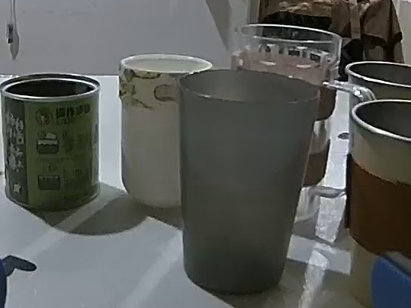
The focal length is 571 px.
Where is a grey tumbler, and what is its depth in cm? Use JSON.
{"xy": [243, 176], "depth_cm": 27.6}
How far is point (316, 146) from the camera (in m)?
0.373
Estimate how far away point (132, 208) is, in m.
0.395
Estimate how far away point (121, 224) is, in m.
0.371
